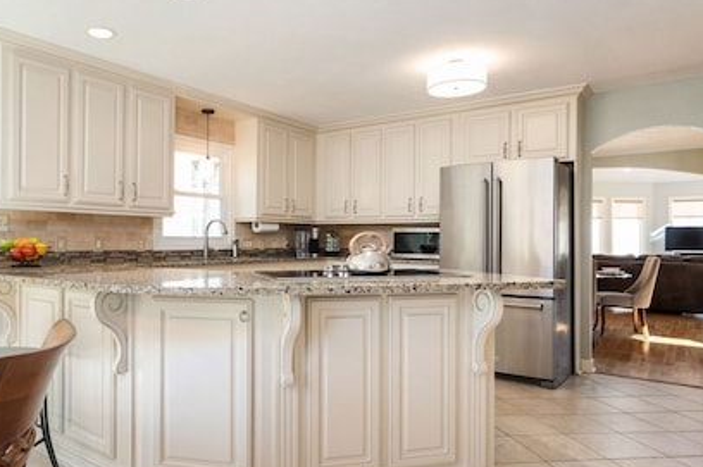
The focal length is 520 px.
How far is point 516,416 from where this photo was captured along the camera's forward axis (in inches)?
135

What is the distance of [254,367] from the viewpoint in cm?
197

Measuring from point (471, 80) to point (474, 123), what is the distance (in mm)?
1437

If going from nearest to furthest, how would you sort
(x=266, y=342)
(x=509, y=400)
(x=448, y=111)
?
(x=266, y=342), (x=509, y=400), (x=448, y=111)

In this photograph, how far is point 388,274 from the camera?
2645 millimetres

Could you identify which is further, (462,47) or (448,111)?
(448,111)

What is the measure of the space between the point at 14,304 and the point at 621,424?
3618 mm

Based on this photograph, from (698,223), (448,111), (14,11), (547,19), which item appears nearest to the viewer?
(14,11)

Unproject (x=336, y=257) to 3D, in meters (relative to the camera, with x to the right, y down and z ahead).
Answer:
(-0.19, 0.27, 5.65)

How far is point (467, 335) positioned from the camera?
7.54 ft

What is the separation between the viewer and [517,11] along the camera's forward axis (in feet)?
9.66

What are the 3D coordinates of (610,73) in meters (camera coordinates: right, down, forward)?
(1.84, -1.16, 4.09)

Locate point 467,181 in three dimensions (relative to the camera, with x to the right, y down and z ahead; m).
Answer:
(0.94, -0.43, 4.52)

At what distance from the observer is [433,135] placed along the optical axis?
16.3 ft

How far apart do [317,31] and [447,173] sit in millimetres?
1979

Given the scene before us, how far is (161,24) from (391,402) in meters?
2.38

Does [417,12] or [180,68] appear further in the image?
[180,68]

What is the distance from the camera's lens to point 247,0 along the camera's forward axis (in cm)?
264

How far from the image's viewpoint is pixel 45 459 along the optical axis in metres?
2.36

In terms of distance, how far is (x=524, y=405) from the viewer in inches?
144

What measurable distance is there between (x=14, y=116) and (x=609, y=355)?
5498 mm

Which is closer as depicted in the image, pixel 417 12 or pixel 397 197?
pixel 417 12

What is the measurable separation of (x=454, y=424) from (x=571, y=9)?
2.23 metres
